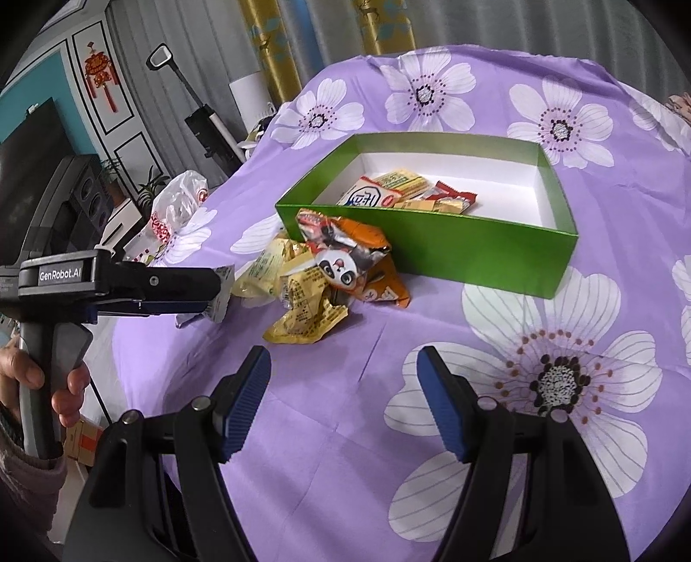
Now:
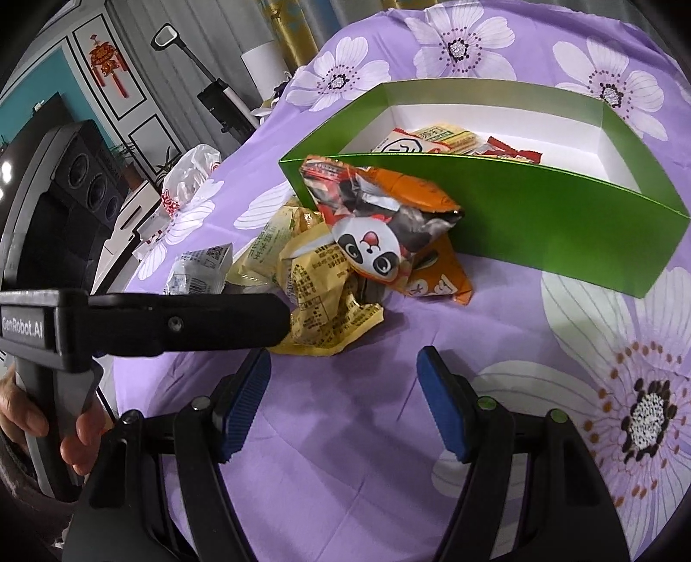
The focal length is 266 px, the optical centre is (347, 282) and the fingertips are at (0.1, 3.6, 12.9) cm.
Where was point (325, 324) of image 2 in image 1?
[310, 319]
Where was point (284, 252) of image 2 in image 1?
[281, 271]
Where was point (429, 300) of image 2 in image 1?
[379, 304]
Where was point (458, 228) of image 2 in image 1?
[400, 256]
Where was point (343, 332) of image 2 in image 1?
[321, 325]
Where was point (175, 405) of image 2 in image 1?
[175, 403]
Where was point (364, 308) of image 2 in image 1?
[335, 308]
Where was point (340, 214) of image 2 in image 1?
[321, 248]
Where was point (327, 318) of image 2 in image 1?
[311, 314]
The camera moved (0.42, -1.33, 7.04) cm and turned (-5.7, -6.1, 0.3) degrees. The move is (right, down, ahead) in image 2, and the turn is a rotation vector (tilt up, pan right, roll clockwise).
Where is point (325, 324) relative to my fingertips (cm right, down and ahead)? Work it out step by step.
In image 1: (310, 319)
Lens distortion: small
With the camera's turn undone = (310, 319) rotated by (5.7, 6.1, -0.3) degrees = (339, 292)
Parallax in y = 292 − 324 = -32 px
Pixels from centre = 292 − 282 = 10 px
Depth = (focal length × move down − pixels from centre × move ahead) / parallax = (266 × (-1.33) − 10 × 7.04) / (-32) = (-353.78 − 70.4) / (-32) = -424.18 / (-32) = 13.3 cm
Right of the camera = (x − centre x) × depth / focal length = (325 − 347) × 13.3 / 266 = -1.1 cm
Down from the camera = (y − centre y) × depth / focal length = (324 − 282) × 13.3 / 266 = 2.1 cm
Offset = (right, down, depth) − fingertips = (-1.1, 2.1, 13.3) − (0.1, 3.6, 12.9) = (-1.2, -1.5, 0.4) cm
Would closing now pinch that exact spot? maybe
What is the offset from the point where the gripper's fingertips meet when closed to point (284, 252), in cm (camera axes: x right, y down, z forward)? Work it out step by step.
In image 1: (281, 271)
Lens distortion: small
With the camera's turn undone = (281, 271) rotated by (5.7, 6.1, -0.3) degrees = (310, 245)
Parallax in x = 310 − 284 = 26 px
Pixels from centre = 310 − 347 = -37 px
Depth = (focal length × move right − pixels from centre × move ahead) / parallax = (266 × 0.42 − (-37) × 7.04) / 26 = (111.72 − (-260.48)) / 26 = 372.2 / 26 = 14.3 cm
Right of the camera = (x − centre x) × depth / focal length = (284 − 347) × 14.3 / 266 = -3.4 cm
Down from the camera = (y − centre y) × depth / focal length = (252 − 282) × 14.3 / 266 = -1.6 cm
Offset = (right, down, depth) − fingertips = (-3.4, -1.6, 14.3) − (0.1, 3.6, 12.9) = (-3.5, -5.2, 1.4) cm
Would closing now pinch that exact spot? no
